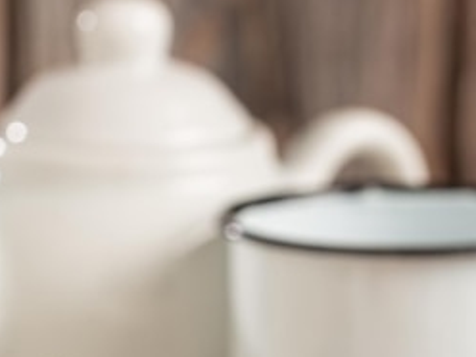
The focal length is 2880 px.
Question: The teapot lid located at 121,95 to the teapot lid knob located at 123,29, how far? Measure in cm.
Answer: About 1.9 cm

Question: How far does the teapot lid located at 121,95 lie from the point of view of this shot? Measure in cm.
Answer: About 83.4 cm

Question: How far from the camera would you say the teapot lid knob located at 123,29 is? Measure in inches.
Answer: About 32.9 in

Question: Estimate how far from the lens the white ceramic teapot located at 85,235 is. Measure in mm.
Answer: About 826 mm

